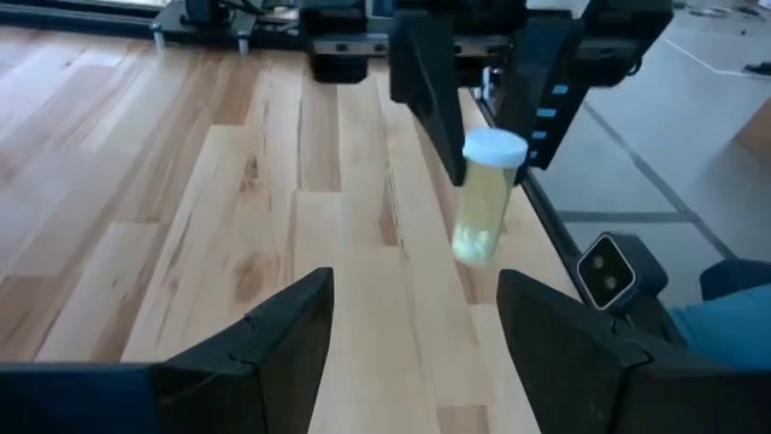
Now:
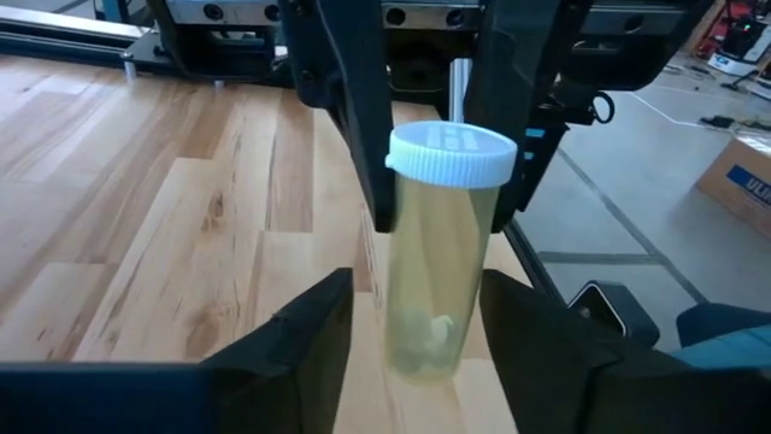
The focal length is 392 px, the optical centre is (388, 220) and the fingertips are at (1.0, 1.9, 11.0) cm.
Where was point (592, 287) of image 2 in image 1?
[605, 238]
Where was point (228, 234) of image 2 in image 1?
[264, 194]
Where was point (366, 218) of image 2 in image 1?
[391, 178]
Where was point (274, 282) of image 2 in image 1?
[308, 237]
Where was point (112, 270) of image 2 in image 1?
[166, 228]
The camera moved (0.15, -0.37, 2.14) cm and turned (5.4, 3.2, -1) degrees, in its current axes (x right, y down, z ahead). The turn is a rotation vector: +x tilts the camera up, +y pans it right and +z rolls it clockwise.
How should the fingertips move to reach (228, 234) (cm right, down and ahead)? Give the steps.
Match in image 1: (264, 194)
Lens distortion: small
With the camera's turn undone = (264, 194) rotated by (-5.4, -3.2, 1) degrees = (240, 228)
Shift in x = 240 - 228 = 12 px
Pixels from centre = 240 - 388 = -148 px
Depth = (focal length · move right - pixels from centre · move ahead) / shift = (392 · 0.15 - (-148) · 2.14) / 12 = (58.8 - (-316.72)) / 12 = 375.52 / 12 = 31.3 cm
Right of the camera = (x - centre x) · depth / focal length = (228 - 388) · 31.3 / 392 = -12.8 cm
Down from the camera = (y - centre y) · depth / focal length = (234 - 220) · 31.3 / 392 = 1.1 cm
From the fingertips = (right, down, depth) - fingertips = (-12.8, 1.1, 31.3) - (1.0, 1.9, 11.0) = (-13.8, -0.8, 20.3) cm
Would closing now pinch that exact spot? no
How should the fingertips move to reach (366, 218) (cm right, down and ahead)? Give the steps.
Match in image 1: (391, 178)
Lens distortion: small
With the camera's turn undone = (391, 178) rotated by (-5.4, -3.2, 1) degrees = (370, 215)
Shift in x = 370 - 366 = 4 px, too small to triangulate
Estimated depth ≈ 36.1 cm
Right of the camera = (x - centre x) · depth / focal length = (366 - 388) · 36.1 / 392 = -2.0 cm
Down from the camera = (y - centre y) · depth / focal length = (218 - 220) · 36.1 / 392 = -0.2 cm
From the fingertips = (right, down, depth) - fingertips = (-2.0, -0.2, 36.1) - (1.0, 1.9, 11.0) = (-3.0, -2.1, 25.1) cm
Would closing now pinch that exact spot? no
